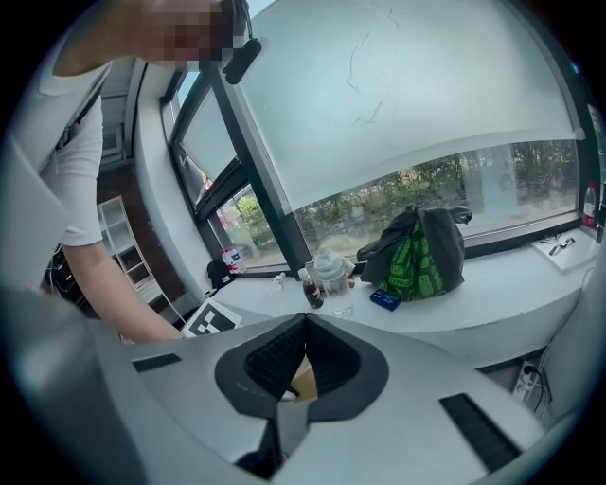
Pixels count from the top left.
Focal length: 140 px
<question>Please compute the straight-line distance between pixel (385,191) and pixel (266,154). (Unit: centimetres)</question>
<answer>Approximately 58.9 centimetres.</answer>
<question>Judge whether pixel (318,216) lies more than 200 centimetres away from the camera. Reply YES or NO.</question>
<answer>NO</answer>
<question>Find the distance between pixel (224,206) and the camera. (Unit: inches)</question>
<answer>Depth: 41.7 inches.</answer>
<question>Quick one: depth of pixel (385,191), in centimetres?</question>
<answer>Roughly 52.4 centimetres from the viewpoint.</answer>
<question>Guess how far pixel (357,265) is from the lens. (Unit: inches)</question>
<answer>23.9 inches.</answer>
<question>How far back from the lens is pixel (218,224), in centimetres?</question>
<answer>Maybe 119.7 centimetres.</answer>
